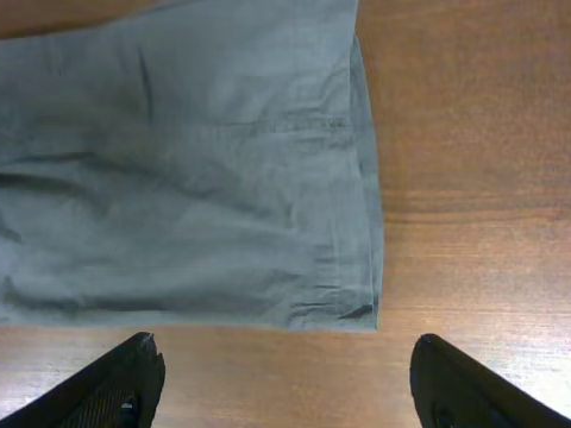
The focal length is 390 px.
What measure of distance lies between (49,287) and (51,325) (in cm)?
3.8

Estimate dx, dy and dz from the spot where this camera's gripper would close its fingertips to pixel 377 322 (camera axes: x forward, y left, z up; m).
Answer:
(0.232, -0.078, -0.058)

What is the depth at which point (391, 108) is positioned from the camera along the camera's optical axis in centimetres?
33.0

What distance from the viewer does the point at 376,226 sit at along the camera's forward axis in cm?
33.0

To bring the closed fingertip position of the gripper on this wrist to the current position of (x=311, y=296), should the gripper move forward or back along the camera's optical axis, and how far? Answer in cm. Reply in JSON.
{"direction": "forward", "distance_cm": 24.1}

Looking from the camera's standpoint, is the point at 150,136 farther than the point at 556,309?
Yes

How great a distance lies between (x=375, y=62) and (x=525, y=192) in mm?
164

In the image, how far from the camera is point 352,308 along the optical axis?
0.33m

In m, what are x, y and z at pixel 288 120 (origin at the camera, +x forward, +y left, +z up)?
(0.346, -0.003, 0.084)

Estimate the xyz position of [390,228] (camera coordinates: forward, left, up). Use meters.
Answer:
(0.328, -0.089, -0.013)

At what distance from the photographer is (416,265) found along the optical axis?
1.059ft

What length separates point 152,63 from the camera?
37.2cm

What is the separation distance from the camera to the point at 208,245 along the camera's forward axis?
0.36 metres

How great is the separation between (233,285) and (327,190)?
120 millimetres

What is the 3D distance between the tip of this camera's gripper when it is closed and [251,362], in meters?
0.27

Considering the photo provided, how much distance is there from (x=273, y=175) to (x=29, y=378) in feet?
1.06

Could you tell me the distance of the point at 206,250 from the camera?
1.171 ft

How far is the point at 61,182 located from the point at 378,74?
0.33 metres

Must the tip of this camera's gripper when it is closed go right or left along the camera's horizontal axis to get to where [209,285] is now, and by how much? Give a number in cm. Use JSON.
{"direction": "left", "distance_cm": 6.9}

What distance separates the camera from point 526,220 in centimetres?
30.8

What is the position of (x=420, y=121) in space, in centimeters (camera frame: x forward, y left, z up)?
(32.5, -11.4, 7.8)

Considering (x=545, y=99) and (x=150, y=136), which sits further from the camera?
(x=150, y=136)

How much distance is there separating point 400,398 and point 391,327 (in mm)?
60

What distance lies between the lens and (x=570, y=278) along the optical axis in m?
0.30

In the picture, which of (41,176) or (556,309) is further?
(41,176)
